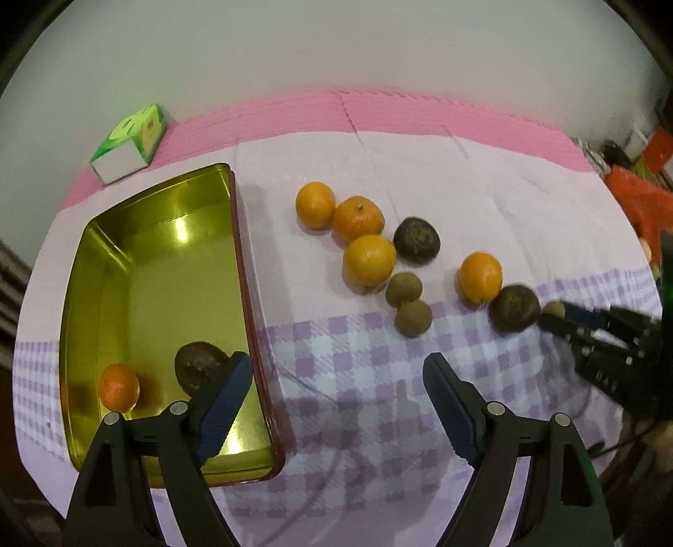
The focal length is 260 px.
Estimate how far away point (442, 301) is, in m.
0.185
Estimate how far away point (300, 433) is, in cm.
14.2
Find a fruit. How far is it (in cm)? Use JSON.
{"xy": [370, 259], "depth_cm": 16.5}
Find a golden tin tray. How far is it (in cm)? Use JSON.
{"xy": [155, 283], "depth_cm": 18.5}
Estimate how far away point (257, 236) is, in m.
0.210
